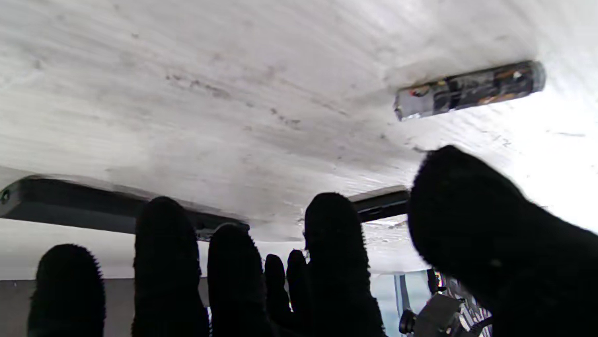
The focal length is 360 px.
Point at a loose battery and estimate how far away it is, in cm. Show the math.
Location: (470, 89)
Opposite edges: (465, 73), (472, 107)
Span in pixels = √((472 − 465)² + (107 − 73)²) = 35 px
True span ≈ 1.1 cm
Depth = focal length × true span / span in pixels = 360 × 1.1 / 35 = 11.3 cm
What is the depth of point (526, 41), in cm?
10.1
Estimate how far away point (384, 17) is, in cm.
8.8
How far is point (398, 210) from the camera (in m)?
0.247
